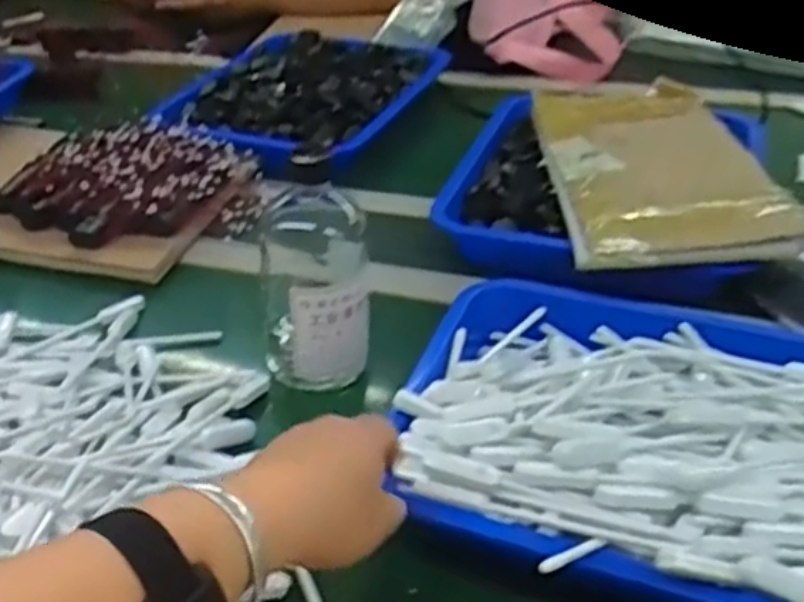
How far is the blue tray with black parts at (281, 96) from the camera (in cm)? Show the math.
Edge pixels: (150, 113), (449, 56)
Actual size ≈ 37.0 cm
Size in the image = √((449 - 150)² + (113 - 56)²) = 304 px
Focal length ≈ 890 px
Depth = focal length · actual size / size in the image = 890 · 37.0 / 304 = 108.3 cm
